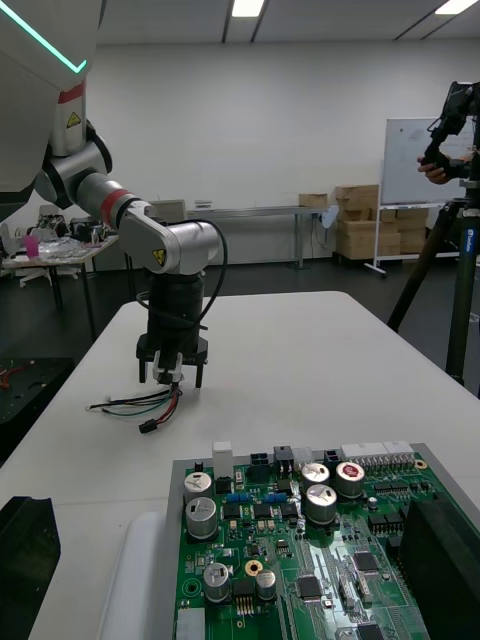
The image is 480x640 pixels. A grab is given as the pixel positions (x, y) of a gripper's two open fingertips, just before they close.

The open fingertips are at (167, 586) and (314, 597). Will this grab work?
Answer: Yes

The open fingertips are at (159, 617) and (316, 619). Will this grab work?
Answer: No

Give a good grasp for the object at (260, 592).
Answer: [[212, 620], [246, 560]]

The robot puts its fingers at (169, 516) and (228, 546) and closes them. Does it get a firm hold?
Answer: Yes

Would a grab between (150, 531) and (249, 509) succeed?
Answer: Yes

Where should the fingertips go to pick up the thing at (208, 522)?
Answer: [[165, 534], [236, 515]]

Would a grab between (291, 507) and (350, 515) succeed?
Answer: Yes

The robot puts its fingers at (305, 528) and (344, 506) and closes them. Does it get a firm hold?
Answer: Yes

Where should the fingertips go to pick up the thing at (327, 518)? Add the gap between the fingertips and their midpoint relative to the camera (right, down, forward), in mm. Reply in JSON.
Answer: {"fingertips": [[287, 506], [353, 516]], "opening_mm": 39, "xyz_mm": [52, 115, 236]}

